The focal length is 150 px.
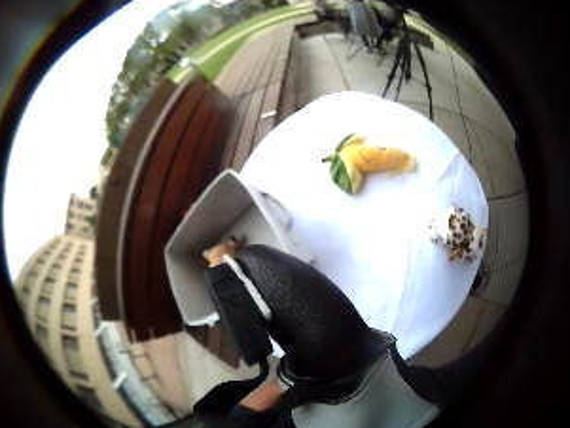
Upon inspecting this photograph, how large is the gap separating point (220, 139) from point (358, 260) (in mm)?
1312

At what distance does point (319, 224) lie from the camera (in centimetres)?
32.5

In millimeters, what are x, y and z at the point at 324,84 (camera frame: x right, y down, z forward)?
(544, -1411, 1279)

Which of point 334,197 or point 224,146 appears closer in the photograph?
point 334,197

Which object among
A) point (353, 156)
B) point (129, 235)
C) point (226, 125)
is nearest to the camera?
point (353, 156)

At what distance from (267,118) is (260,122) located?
0.067 m

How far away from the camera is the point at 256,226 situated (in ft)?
1.218

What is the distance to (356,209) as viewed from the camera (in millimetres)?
302

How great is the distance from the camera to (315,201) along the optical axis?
1.116ft

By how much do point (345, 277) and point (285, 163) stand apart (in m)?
0.311

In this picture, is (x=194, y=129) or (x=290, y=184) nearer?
(x=290, y=184)

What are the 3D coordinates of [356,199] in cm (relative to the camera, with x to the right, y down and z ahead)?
(15.4, -2.7, 30.7)

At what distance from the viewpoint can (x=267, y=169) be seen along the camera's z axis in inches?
16.23

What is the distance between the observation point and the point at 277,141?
42.5 cm

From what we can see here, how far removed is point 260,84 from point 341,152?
153.9cm

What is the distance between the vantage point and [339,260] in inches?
11.45

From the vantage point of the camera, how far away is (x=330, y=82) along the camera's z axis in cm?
125.8

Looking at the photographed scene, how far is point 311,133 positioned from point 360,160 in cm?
18.1

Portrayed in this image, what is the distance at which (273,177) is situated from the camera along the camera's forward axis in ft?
1.305

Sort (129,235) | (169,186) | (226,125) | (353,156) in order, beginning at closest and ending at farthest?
(353,156)
(129,235)
(169,186)
(226,125)

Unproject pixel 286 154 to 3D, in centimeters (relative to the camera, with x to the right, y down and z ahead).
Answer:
(1.0, -16.9, 40.2)

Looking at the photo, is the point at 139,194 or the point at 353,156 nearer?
the point at 353,156

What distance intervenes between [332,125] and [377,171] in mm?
185
